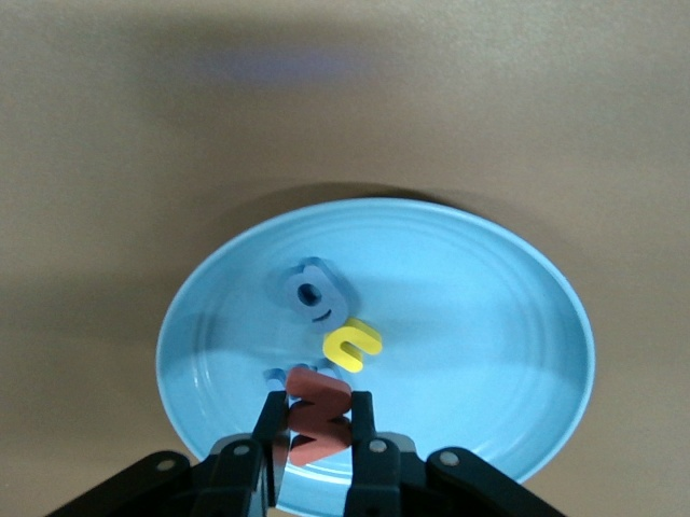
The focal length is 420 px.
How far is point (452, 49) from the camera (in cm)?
14.6
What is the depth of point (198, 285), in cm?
17.0
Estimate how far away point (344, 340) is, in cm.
19.4
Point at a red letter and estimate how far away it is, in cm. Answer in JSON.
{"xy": [317, 415], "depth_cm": 14.4}
